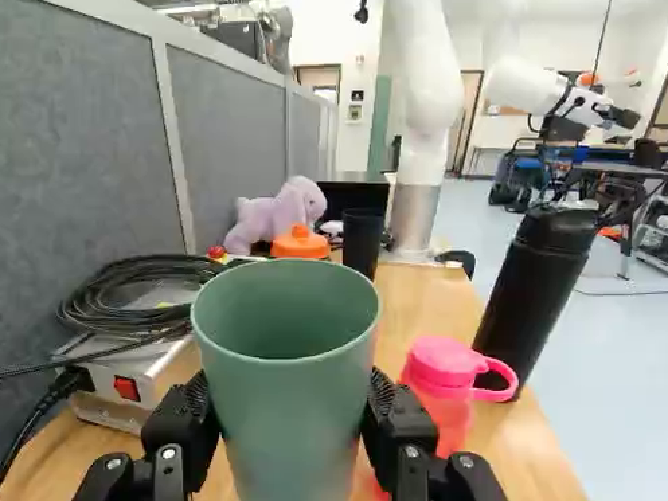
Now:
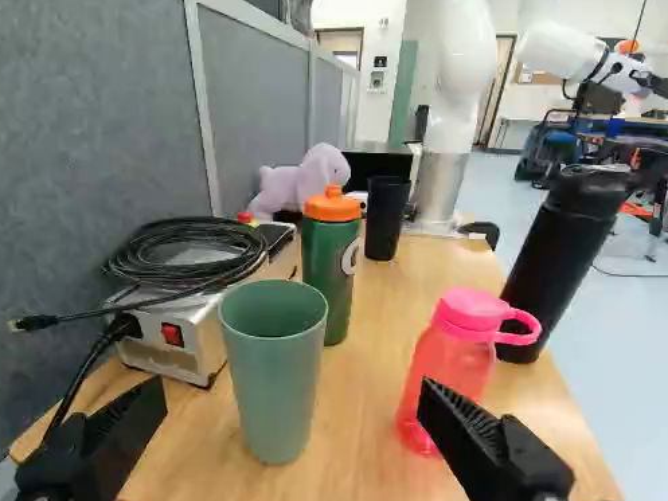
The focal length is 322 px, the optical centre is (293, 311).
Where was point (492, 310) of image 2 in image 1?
[465, 363]
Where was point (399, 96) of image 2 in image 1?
[377, 127]
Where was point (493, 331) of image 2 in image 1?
[467, 387]
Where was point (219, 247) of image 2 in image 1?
[187, 287]
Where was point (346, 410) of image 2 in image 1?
hidden
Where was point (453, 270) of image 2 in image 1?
[431, 301]
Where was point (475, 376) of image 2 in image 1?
[452, 431]
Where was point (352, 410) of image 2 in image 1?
hidden
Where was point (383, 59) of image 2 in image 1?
[360, 93]
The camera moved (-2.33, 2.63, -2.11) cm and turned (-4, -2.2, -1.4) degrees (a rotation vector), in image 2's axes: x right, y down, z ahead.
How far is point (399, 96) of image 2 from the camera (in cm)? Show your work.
Match in image 1: (377, 127)
Lens distortion: small
With the camera's turn undone = (377, 127) rotated by (4, 2.2, 1.4) degrees = (399, 96)
Parallax in x = 399 − 399 = 0 px, too small to triangulate
Depth by eye ≈ 518.5 cm
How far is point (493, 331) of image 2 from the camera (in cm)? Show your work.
Match in image 1: (467, 387)
Lens distortion: small
With the camera's turn undone = (467, 387) rotated by (4, 2.2, 1.4) degrees = (479, 369)
Parallax in y = 369 − 331 = 38 px
Pixels from centre = 369 − 311 = 58 px
Depth = (focal length × move down − pixels from centre × move ahead) ÷ parallax = (322 × 2.63 − 58 × (-2.11)) ÷ 38 = (846.86 − (-122.38)) ÷ 38 = 969.24 ÷ 38 = 25.5 cm
